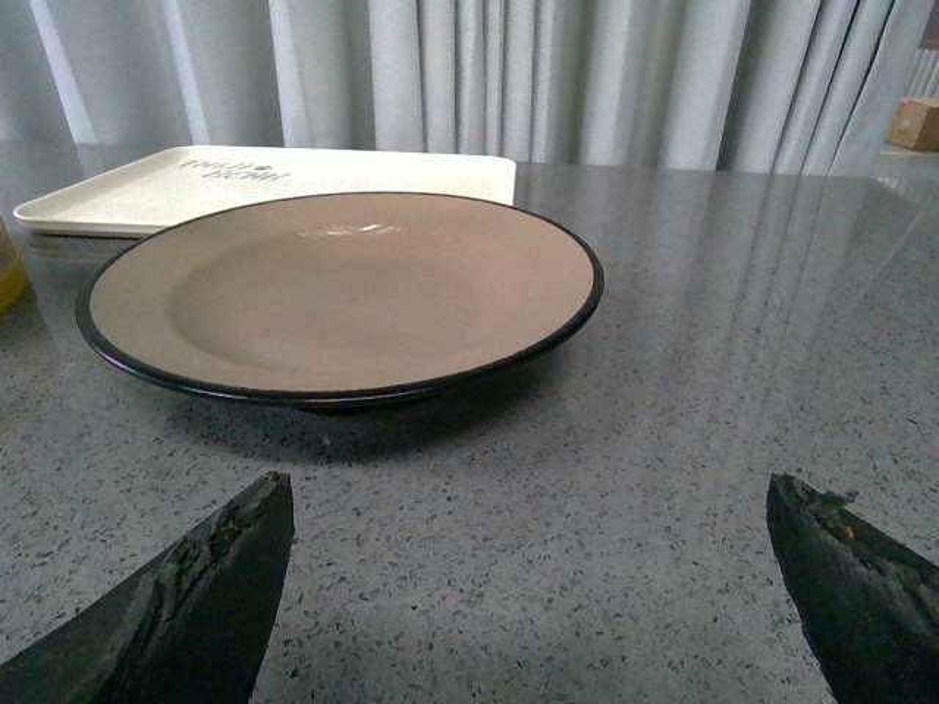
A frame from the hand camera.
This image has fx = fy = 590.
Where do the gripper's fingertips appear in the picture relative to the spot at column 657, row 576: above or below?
above
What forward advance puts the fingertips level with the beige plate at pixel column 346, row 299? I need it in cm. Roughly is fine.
20 cm
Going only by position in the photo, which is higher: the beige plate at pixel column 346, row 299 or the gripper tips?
the beige plate at pixel column 346, row 299
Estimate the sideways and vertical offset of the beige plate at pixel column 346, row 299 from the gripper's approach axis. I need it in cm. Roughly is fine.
left: 7 cm / down: 5 cm
